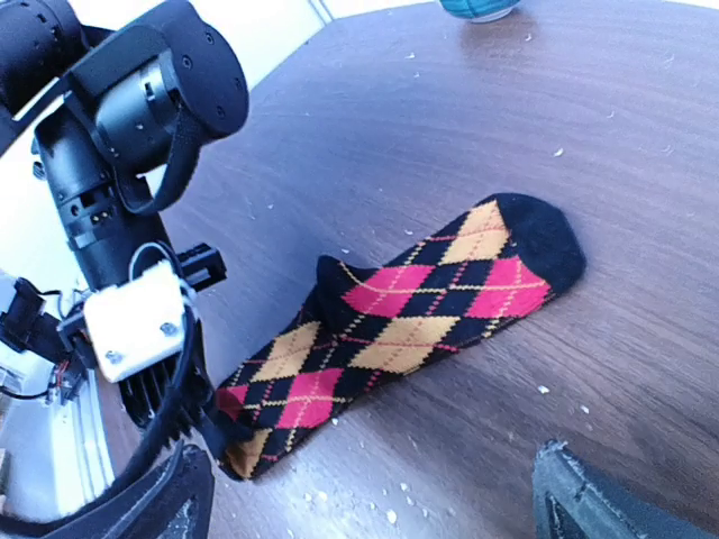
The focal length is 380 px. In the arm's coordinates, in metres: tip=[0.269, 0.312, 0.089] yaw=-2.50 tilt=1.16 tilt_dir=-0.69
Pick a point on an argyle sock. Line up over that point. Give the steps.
Argyle sock: pixel (367, 326)
Where the gripper would land: (456, 488)
Offset right in the picture ≈ -0.039 m
Offset up in the picture ≈ 0.093 m
Picture right, in the arm's axes = (cos(yaw), sin(yaw)) = (cos(-2.50), sin(-2.50)) = (-0.801, -0.598)
Picture up, in the arm's axes = (-sin(yaw), cos(yaw)) = (0.598, -0.801)
Move = offset right × picture right + offset up × picture up = -0.039 × (-0.801, -0.598) + 0.093 × (0.598, -0.801) = (0.087, -0.051) m
New position = tip + move = (0.269, 0.312) + (0.087, -0.051) = (0.356, 0.261) m
Distance to move = √(0.087² + (-0.051)²) = 0.101 m
Lined up before moving (within 0.02 m)? 0.101 ≥ 0.02, so no
